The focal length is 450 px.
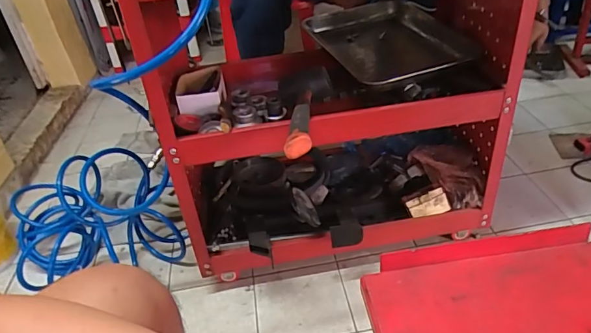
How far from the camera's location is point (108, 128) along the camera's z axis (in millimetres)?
1770

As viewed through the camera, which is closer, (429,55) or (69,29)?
(429,55)

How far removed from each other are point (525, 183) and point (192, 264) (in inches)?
36.22

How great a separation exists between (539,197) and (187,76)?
0.958 meters

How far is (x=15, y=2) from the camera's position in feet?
5.871

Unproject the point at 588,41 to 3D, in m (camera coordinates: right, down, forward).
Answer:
(1.130, -0.482, 1.693)

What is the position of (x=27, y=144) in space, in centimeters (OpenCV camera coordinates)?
(-89.9, -7.2, 154.3)

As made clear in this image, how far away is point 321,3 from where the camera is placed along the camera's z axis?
1504mm

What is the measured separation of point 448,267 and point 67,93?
1799mm

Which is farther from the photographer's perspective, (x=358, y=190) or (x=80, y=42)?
(x=80, y=42)

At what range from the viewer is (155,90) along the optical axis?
0.778 m

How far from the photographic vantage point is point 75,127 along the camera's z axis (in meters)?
1.826

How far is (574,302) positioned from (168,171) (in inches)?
27.01

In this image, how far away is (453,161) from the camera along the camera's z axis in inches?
39.65

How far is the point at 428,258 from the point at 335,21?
73.0 cm

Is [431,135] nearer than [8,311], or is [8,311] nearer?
[8,311]

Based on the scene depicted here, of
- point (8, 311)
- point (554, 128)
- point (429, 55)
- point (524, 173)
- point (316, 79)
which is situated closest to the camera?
point (8, 311)

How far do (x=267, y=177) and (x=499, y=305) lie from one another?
72.7 cm

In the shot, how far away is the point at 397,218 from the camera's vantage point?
1.008 metres

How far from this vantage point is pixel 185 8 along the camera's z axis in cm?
208.4

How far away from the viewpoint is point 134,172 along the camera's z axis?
4.826 feet

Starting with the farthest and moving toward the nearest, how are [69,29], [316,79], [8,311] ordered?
[69,29] > [316,79] > [8,311]

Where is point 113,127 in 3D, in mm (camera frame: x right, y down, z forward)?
(-704, -151, 1771)
